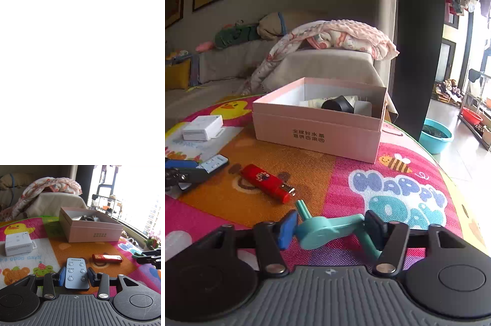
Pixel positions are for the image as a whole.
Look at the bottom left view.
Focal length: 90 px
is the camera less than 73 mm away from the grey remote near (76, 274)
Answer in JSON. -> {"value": false}
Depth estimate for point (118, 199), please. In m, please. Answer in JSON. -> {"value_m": 1.913}
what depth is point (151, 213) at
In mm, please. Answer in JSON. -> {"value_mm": 1673}
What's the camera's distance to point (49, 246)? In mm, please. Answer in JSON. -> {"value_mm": 236}
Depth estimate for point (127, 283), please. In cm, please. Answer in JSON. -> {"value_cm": 7.8}
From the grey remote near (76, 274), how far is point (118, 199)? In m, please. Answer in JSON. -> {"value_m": 2.309}
